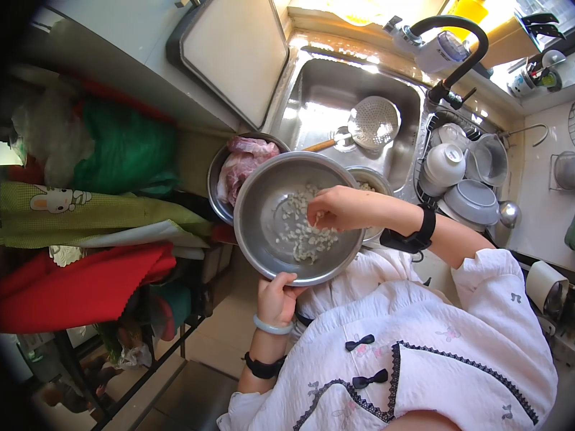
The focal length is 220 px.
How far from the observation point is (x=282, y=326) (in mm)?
324

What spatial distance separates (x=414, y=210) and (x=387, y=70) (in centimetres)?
47.4

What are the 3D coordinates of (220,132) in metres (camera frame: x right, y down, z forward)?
(-0.184, -0.220, 0.544)

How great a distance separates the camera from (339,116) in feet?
2.292

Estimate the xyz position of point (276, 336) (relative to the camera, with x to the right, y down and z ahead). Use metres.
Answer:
(-0.022, 0.199, 0.323)

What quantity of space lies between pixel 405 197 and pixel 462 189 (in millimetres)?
169

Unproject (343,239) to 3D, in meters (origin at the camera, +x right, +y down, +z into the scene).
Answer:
(0.108, 0.046, 0.420)

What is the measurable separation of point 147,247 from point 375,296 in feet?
1.533

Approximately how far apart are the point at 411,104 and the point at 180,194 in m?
0.765

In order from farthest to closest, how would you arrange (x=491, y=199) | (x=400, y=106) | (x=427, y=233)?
(x=400, y=106)
(x=491, y=199)
(x=427, y=233)

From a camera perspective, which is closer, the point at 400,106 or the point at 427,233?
the point at 427,233

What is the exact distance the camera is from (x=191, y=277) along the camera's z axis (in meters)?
0.889

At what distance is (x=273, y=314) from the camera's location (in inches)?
12.62

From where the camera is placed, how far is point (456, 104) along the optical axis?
1.358 ft

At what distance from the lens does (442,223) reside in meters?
0.253

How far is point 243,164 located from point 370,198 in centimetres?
31.9

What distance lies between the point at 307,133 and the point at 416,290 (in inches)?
23.78

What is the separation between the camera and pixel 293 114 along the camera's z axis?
673mm

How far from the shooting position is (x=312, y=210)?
0.353 meters

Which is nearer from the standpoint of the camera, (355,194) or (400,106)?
(355,194)

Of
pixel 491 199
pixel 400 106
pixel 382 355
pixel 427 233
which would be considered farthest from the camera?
pixel 400 106

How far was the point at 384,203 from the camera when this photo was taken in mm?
282

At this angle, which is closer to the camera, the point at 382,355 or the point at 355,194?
the point at 382,355
